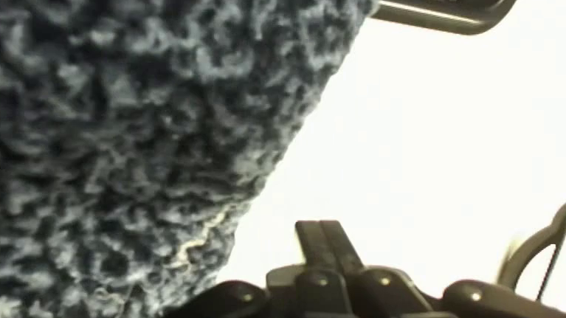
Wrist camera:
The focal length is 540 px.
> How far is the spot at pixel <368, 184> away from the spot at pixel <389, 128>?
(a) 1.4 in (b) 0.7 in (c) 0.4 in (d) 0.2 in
(a) 1.4 in
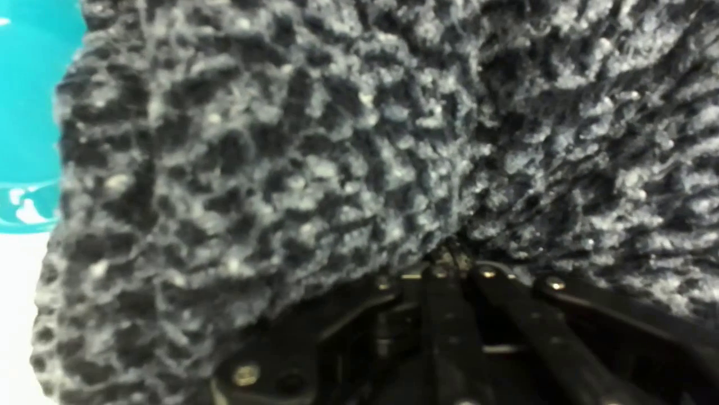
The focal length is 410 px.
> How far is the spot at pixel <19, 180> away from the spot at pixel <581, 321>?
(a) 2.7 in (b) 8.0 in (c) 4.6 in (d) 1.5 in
(b) 8.0 in
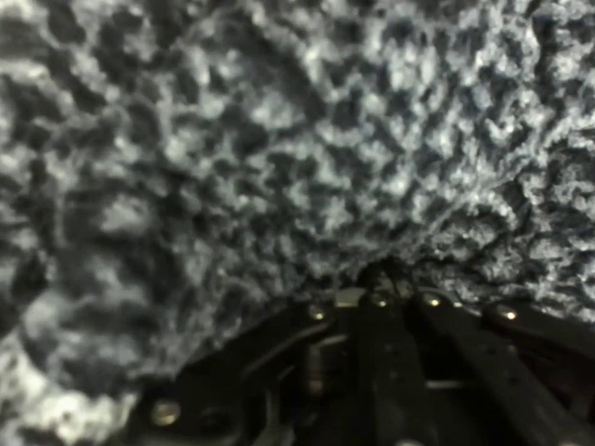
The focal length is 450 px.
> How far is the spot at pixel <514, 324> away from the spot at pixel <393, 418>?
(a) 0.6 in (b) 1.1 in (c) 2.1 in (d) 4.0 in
(c) 2.1 in
